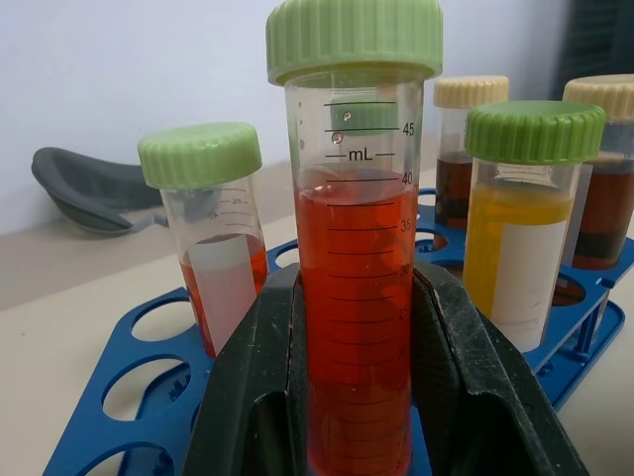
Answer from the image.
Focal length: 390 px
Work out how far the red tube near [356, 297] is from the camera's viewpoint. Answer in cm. 7.8 cm
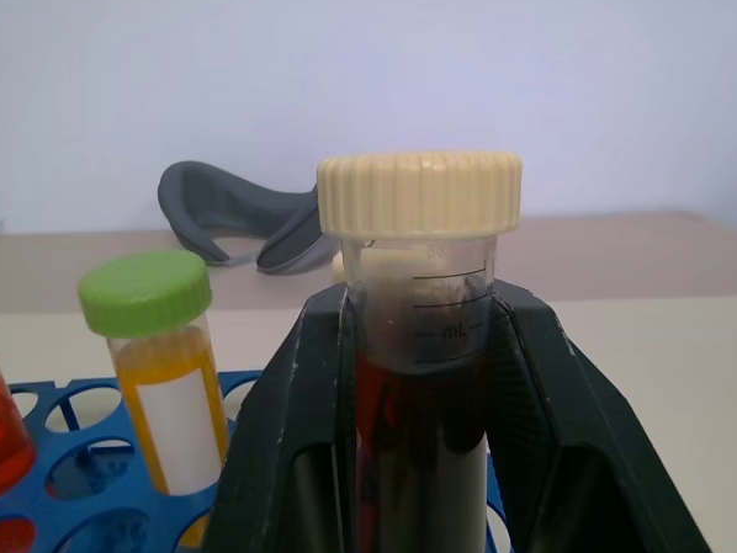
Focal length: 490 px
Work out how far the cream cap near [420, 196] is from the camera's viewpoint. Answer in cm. 6.8 cm
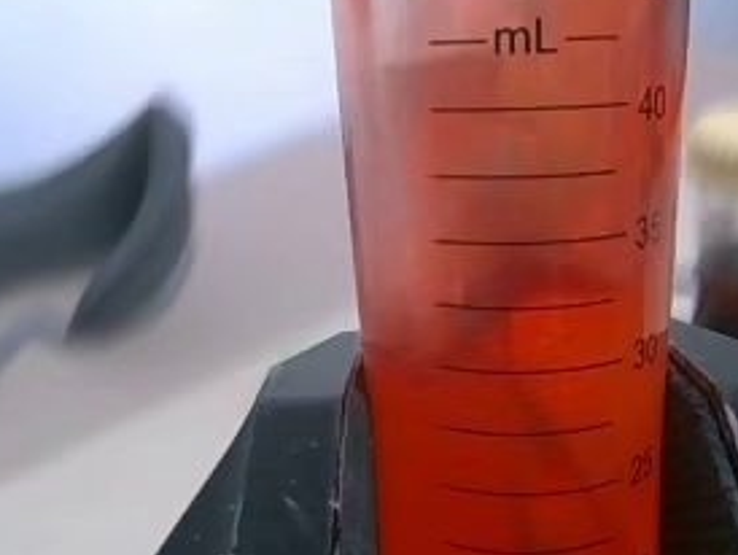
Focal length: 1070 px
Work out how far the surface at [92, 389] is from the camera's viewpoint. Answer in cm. 43.1 cm
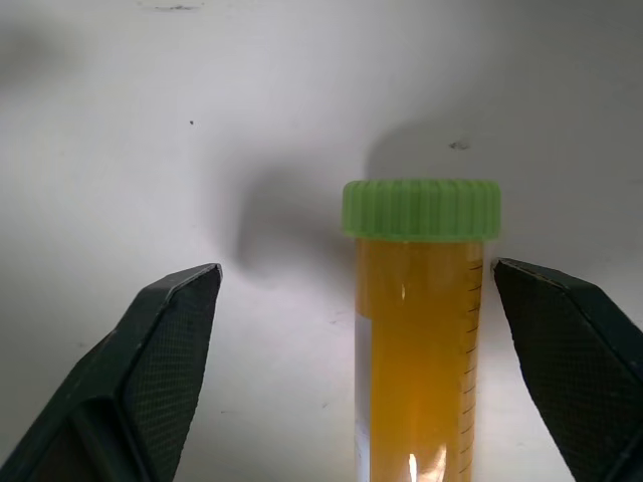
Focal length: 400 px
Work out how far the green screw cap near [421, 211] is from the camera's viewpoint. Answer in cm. 8.0 cm
